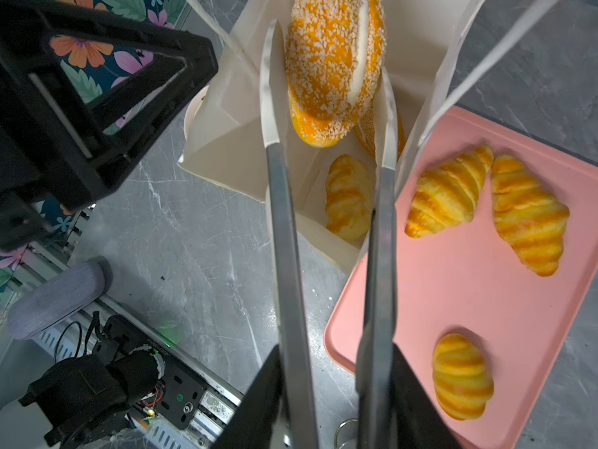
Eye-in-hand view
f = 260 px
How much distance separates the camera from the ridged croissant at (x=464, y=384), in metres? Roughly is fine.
Approximately 0.31 metres.
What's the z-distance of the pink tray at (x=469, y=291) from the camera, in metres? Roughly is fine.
Approximately 0.36 metres.
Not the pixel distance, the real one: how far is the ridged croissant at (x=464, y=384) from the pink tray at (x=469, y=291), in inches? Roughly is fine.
Approximately 4 inches.
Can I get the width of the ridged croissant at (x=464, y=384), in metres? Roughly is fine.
Approximately 0.06 metres.
